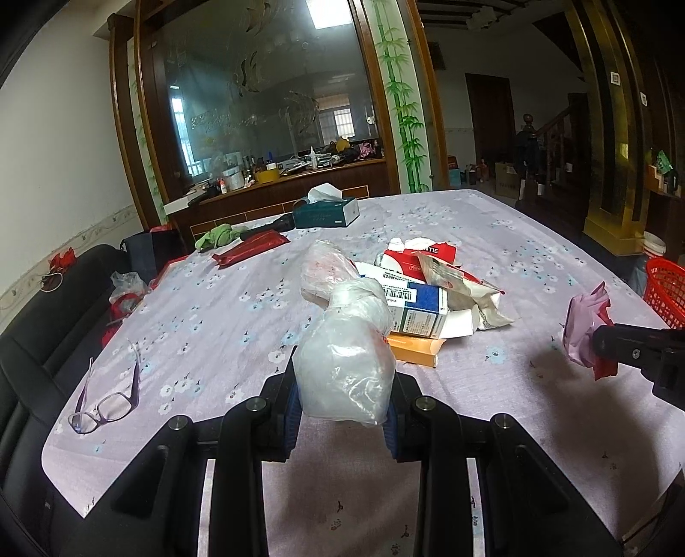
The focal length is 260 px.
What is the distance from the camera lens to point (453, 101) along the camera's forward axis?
351.1cm

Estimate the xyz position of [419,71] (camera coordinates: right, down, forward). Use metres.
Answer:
(0.380, -1.034, 0.924)

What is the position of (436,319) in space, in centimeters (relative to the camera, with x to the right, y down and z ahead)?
(7.9, 2.8, 20.8)

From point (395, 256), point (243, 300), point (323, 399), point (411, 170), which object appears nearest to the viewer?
point (323, 399)

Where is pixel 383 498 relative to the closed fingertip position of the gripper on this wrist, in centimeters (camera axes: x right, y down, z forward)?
(2.9, 10.8, 0.2)

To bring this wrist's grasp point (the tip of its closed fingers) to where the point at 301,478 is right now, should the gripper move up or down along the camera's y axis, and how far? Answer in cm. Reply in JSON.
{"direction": "down", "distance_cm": 10.7}

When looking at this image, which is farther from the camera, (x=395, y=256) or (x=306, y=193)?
(x=306, y=193)

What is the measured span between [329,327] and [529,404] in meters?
0.19

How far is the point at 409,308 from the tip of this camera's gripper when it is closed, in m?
0.10

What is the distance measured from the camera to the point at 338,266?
0.13 m

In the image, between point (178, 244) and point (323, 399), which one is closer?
point (323, 399)

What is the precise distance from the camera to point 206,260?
1.973ft

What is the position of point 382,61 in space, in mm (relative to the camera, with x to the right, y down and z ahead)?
(203, -1104, 941)

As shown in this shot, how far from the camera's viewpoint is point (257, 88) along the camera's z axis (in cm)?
102.9

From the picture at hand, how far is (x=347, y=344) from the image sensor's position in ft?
0.29

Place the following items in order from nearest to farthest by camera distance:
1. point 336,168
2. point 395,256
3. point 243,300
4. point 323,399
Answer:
point 323,399 < point 395,256 < point 243,300 < point 336,168

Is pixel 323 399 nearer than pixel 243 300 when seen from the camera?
Yes

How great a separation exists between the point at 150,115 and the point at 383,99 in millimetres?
1290

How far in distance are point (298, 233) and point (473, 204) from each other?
18.43 inches

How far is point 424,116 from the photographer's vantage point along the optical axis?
1078 mm

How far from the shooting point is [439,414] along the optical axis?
70mm

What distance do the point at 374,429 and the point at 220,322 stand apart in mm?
271

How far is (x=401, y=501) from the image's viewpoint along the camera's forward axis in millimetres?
127

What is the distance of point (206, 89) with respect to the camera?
1.02 meters

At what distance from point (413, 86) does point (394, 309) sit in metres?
1.32

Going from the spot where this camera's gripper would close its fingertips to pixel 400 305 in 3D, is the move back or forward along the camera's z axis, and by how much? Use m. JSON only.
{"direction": "forward", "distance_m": 0.079}

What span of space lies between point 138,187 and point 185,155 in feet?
1.21
